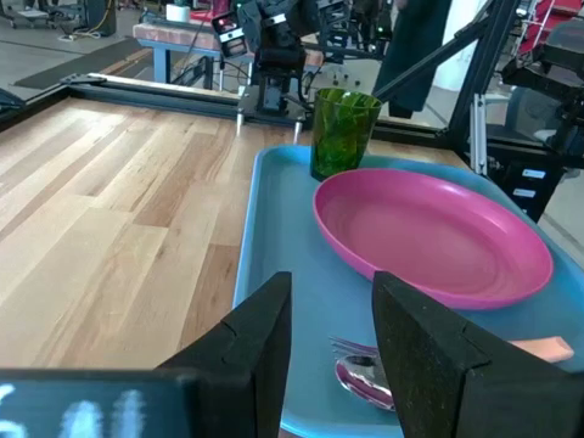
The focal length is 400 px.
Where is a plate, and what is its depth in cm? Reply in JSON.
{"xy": [432, 231], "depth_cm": 46.5}
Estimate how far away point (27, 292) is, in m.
0.30
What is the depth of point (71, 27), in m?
5.11
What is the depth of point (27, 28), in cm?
500.8
